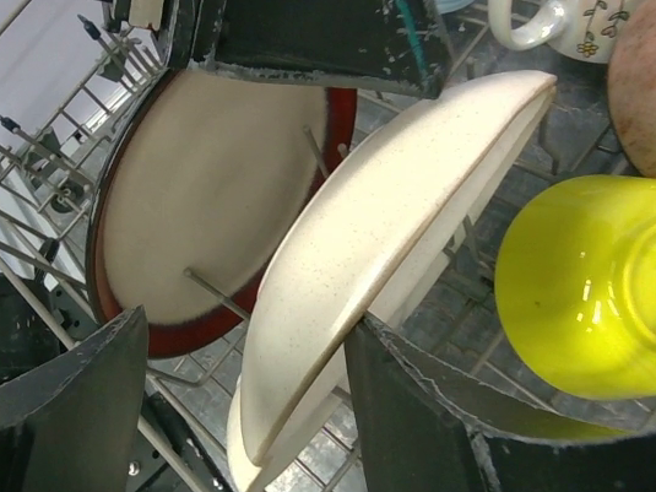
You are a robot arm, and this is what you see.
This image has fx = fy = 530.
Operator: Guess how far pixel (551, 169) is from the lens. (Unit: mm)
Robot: About 392 mm.
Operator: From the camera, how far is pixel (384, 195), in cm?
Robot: Roughly 14.3 cm from the viewpoint.
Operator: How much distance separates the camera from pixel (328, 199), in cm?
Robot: Its depth is about 15.4 cm.
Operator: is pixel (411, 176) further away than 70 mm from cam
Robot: yes
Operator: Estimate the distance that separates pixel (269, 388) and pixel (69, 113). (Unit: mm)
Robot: ~468 mm
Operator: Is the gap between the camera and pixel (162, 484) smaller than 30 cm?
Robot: no
